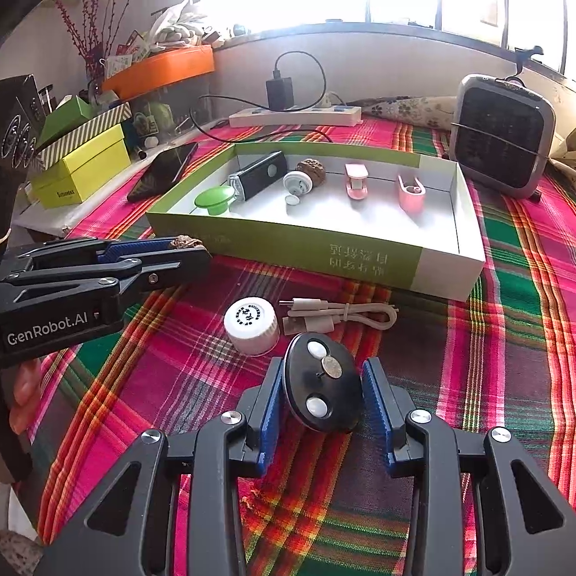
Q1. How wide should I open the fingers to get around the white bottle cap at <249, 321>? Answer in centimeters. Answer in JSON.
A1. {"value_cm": 2.6}

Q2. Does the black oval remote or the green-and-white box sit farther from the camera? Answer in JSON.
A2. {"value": "green-and-white box"}

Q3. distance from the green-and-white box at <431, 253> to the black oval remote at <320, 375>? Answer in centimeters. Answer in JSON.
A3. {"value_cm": 8.4}

